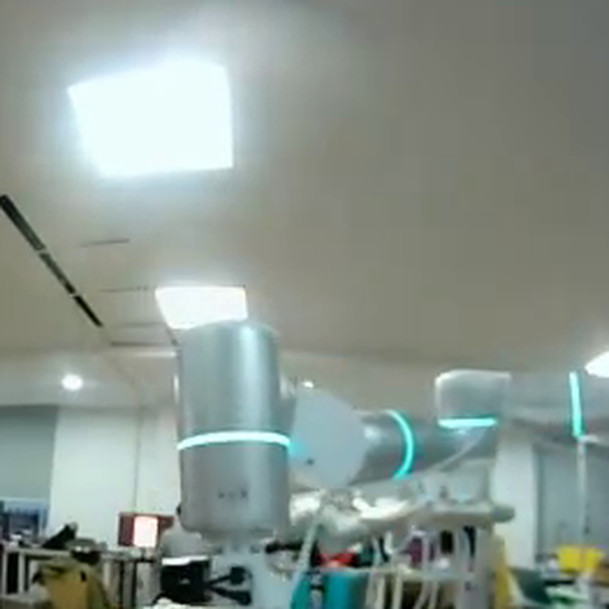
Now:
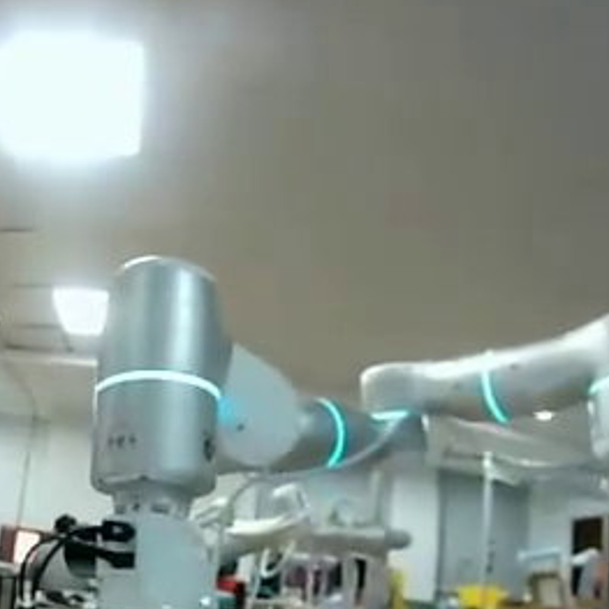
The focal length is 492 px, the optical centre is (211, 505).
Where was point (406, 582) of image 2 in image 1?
[509, 550]
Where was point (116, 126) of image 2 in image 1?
[208, 143]
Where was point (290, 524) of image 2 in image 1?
[413, 509]
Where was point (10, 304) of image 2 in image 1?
[113, 307]
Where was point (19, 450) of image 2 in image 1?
[129, 438]
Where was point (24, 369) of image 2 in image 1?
[129, 363]
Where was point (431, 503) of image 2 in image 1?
[529, 468]
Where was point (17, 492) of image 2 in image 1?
[130, 478]
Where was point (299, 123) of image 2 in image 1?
[380, 128]
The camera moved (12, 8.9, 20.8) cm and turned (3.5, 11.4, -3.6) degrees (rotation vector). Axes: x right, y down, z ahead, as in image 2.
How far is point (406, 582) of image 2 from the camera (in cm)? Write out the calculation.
In image 1: (509, 550)
Lens distortion: too large to triangulate
Depth by eye ~ 435.9 cm
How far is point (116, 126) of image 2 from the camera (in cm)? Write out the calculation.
In image 1: (208, 143)
Lens distortion: too large to triangulate
Depth by eye ~ 146.9 cm
